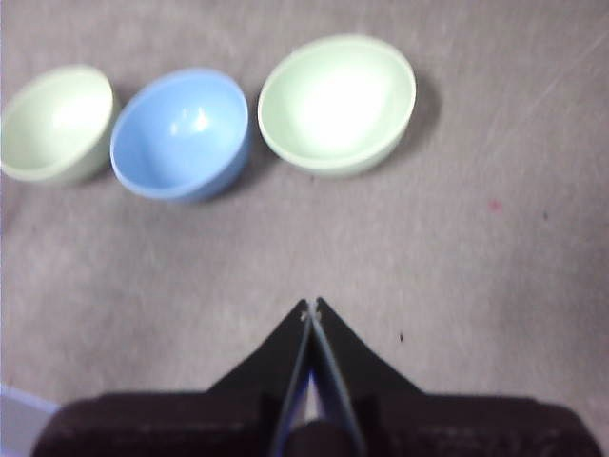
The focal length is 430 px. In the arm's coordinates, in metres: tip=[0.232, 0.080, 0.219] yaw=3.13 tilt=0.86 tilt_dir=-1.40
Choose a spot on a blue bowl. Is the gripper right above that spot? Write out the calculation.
Blue bowl: pixel (180, 133)
Spot straight below the gripper: (366, 390)
Gap right in the image ≈ -0.179 m
Gap up in the image ≈ 0.250 m
Image right, in the arm's axes = (cos(yaw), sin(yaw)) = (cos(3.13), sin(3.13)) = (-1.000, 0.012)
Image up, in the arm's axes = (-sin(yaw), cos(yaw)) = (-0.012, -1.000)
Move = gap right * image right + gap up * image up = -0.179 * (-1.000, 0.012) + 0.250 * (-0.012, -1.000) = (0.176, -0.252) m
New position = tip + move = (0.232, 0.080) + (0.176, -0.252) = (0.408, -0.172) m
Length of the move = sqrt(0.176^2 + (-0.252)^2) = 0.307 m
Lined up (within 0.02 m)? 0.307 >= 0.02, so no
